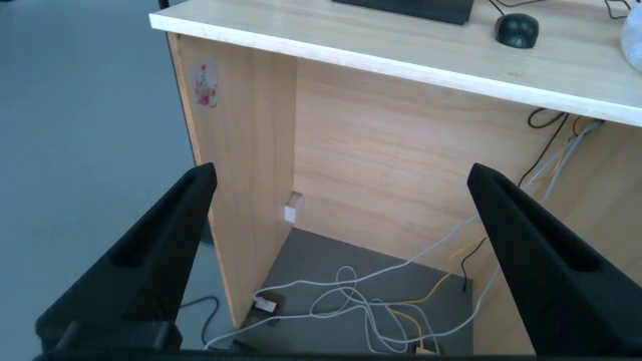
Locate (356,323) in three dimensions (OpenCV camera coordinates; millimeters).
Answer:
(115, 475, 1138)

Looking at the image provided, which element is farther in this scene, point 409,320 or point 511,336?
point 409,320

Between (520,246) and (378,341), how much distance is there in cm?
113.1

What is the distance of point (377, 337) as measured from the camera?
111.1cm

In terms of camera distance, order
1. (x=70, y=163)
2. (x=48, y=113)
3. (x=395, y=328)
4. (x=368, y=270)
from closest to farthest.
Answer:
(x=395, y=328) → (x=368, y=270) → (x=70, y=163) → (x=48, y=113)

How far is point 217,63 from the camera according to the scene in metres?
0.581

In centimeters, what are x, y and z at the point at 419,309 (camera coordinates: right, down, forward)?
(34.2, 44.2, 117.8)

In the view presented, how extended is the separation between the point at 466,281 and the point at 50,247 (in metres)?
1.561

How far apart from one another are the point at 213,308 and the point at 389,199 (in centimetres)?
71.3

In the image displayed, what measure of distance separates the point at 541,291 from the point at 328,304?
1.162 m

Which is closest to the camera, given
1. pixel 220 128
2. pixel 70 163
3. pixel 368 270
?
pixel 220 128

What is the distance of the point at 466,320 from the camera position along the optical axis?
1158mm

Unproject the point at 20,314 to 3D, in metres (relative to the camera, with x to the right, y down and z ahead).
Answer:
(-0.974, 0.421, 1.075)

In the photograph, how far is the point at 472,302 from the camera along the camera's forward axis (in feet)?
3.941

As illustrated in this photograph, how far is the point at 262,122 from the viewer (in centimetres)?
82.9

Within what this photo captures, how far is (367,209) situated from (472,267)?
44.2 cm

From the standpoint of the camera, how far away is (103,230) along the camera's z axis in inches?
51.50

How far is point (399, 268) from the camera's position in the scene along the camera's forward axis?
4.208 ft

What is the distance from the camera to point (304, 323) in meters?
1.132

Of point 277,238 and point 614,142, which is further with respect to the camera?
point 277,238

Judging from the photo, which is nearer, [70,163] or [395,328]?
[395,328]

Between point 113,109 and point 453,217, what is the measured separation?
1.714 meters

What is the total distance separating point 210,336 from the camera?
3.546ft
